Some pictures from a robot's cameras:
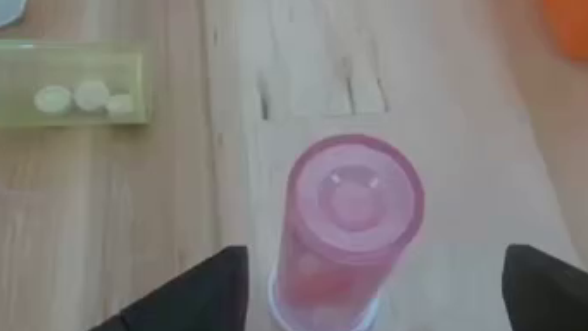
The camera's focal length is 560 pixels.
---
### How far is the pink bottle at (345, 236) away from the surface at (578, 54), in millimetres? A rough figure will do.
131 mm.

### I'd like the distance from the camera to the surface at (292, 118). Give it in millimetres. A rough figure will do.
167 mm.

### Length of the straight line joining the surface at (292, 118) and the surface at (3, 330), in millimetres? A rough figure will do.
92 mm.

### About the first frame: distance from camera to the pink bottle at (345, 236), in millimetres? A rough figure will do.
91 mm.

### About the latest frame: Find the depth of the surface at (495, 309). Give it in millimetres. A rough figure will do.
143 mm.

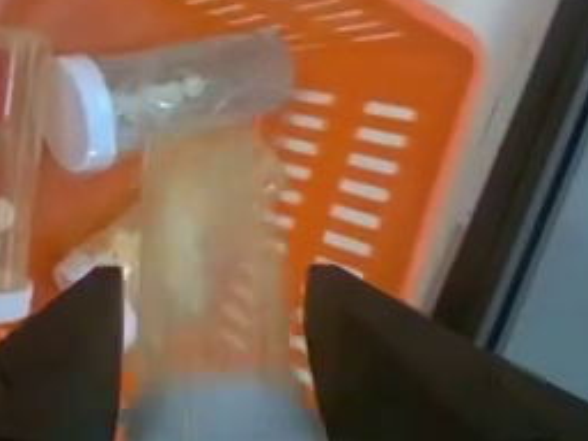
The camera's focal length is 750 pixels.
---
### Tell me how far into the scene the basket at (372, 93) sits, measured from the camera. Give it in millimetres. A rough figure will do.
192 mm.

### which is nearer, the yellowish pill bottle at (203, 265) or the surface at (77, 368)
The surface at (77, 368).

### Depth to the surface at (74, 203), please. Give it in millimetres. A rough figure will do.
184 mm.

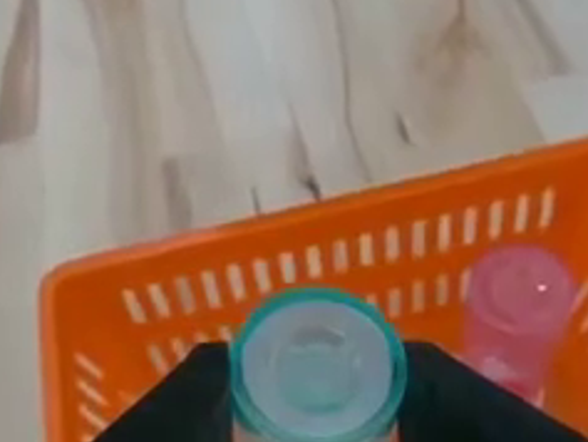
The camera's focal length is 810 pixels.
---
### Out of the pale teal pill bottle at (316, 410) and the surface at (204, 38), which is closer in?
The pale teal pill bottle at (316, 410).

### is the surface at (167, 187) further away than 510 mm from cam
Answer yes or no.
No.

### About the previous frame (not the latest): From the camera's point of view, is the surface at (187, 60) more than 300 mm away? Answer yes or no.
No.

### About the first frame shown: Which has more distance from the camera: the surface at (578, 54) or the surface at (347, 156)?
The surface at (578, 54).

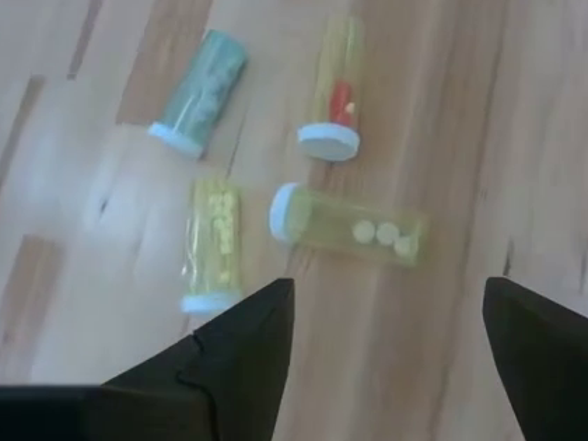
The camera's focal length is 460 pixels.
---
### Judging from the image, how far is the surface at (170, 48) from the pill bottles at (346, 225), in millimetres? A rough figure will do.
160 mm.

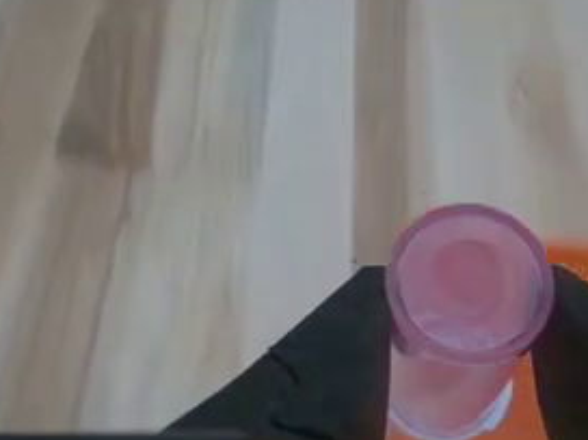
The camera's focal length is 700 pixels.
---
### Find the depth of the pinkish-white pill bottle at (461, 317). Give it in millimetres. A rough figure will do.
93 mm.

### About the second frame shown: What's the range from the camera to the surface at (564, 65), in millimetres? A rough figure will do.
293 mm.

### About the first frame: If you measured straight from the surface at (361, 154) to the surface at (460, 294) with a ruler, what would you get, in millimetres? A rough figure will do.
69 mm.

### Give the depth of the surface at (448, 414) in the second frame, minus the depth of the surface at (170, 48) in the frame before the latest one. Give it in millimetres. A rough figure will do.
-204 mm.

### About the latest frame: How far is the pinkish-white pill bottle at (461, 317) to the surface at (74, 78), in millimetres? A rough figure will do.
286 mm.

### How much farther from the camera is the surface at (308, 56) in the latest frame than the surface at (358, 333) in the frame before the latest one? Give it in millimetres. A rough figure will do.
182 mm.

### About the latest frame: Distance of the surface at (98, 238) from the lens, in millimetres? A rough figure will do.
299 mm.

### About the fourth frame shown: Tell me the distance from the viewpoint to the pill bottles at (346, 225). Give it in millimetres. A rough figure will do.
197 mm.

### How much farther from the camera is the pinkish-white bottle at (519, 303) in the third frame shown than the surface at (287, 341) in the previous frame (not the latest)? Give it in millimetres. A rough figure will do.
75 mm.

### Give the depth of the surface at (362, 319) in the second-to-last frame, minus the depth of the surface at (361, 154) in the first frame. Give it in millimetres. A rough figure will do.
95 mm.

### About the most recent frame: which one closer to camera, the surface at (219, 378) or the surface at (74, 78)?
The surface at (219, 378).

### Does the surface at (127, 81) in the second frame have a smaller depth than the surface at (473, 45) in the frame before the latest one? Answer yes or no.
Yes.

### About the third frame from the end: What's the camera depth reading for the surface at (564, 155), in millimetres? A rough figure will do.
202 mm.

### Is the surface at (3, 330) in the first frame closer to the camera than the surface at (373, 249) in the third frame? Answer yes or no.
Yes.

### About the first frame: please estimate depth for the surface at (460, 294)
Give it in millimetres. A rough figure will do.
145 mm.

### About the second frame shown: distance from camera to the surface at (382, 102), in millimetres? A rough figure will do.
191 mm.

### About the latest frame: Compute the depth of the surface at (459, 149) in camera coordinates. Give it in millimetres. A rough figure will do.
357 mm.

